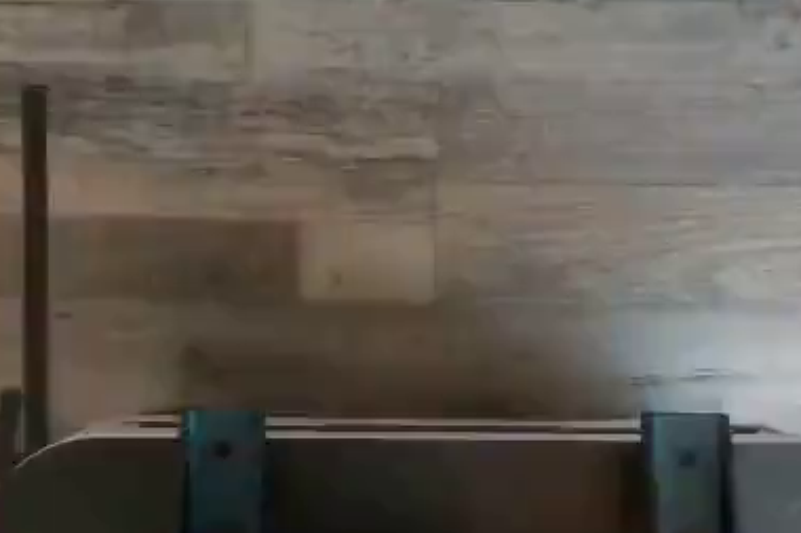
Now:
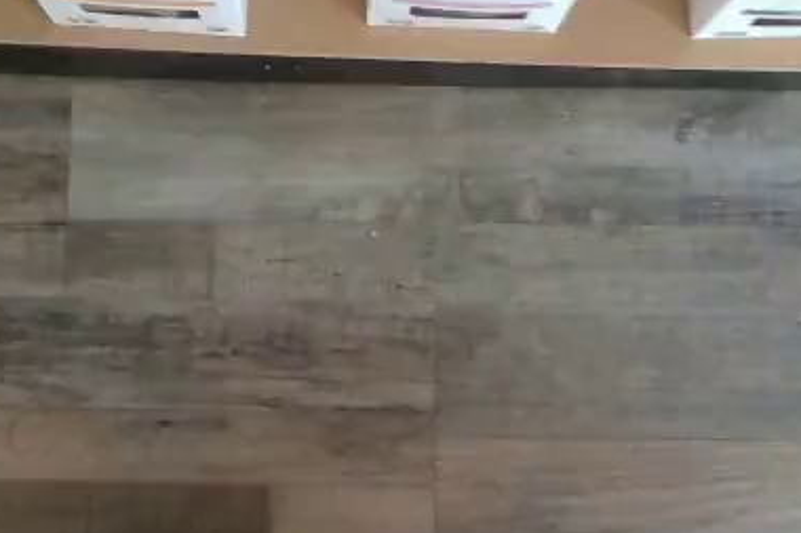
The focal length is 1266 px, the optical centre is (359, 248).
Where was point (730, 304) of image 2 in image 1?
[694, 70]
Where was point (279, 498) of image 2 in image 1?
[306, 232]
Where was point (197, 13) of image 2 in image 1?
out of view
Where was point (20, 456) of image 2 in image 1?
[92, 196]
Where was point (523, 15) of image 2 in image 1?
out of view
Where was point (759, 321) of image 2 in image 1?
[719, 84]
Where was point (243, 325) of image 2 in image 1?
[275, 89]
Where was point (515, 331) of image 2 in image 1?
[507, 94]
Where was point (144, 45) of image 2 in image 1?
out of view
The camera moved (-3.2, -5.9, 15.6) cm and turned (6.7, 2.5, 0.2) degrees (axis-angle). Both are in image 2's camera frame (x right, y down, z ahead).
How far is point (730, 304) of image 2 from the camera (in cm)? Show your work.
Match in image 1: (694, 70)
Lens distortion: small
Without the rotation = (694, 70) rotated by (-6.7, -2.5, -0.2) degrees = (632, 219)
Disparity in x = 632 - 730 = -98 px
Pixels from centre = 632 - 359 = 273 px
Depth = (focal length · move right - pixels from centre · move ahead) / disparity = (1266 · (-3.2) - 273 · 15.6) / (-98) = (-4051.2 - 4258.8) / (-98) = -8310 / (-98) = 84.8 cm
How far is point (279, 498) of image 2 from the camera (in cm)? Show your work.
Match in image 1: (306, 232)
Lens distortion: small
Without the rotation = (306, 232) rotated by (-6.7, -2.5, -0.2) degrees = (250, 381)
Disparity in y = 381 - 498 = -117 px
Pixels from centre = 381 - 248 = 133 px
Depth = (focal length · move down - pixels from centre · move ahead) / disparity = (1266 · (-5.9) - 133 · 15.6) / (-117) = (-7469.4 - 2074.8) / (-117) = -9544.2 / (-117) = 81.6 cm
